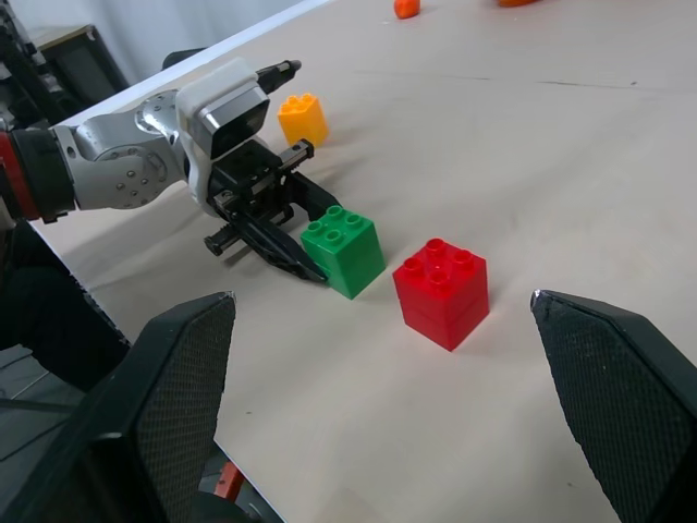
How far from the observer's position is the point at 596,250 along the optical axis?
0.707 feet

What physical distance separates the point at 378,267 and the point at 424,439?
0.103 m

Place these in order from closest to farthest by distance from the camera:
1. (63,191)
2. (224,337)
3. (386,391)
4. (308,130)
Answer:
(224,337)
(386,391)
(63,191)
(308,130)

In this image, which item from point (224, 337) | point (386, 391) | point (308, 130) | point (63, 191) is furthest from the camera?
point (308, 130)

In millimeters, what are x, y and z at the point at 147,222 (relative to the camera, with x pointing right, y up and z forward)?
(-174, 33, 380)

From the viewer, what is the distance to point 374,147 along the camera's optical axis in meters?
0.365

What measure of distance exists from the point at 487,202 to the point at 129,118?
251mm

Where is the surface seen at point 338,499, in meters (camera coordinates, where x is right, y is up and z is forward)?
(-0.002, -0.093, 0.165)

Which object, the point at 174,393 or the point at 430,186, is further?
the point at 430,186

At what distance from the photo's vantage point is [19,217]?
0.274 meters

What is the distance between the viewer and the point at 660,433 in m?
0.062

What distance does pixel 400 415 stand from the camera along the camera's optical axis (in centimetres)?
18.3

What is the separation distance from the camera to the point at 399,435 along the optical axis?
17.7 centimetres

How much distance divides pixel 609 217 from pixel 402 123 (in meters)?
0.204

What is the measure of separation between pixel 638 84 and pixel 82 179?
1.308 feet

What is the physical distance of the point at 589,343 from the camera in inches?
3.08

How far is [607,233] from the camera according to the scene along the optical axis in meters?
0.221

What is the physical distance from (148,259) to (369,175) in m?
0.185

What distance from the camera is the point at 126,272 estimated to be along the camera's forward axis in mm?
331

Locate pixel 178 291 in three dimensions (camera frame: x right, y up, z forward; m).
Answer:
(-0.114, -0.022, 0.296)

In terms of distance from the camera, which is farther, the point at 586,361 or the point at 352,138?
the point at 352,138

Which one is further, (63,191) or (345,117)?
(345,117)

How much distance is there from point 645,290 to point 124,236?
1.230 ft
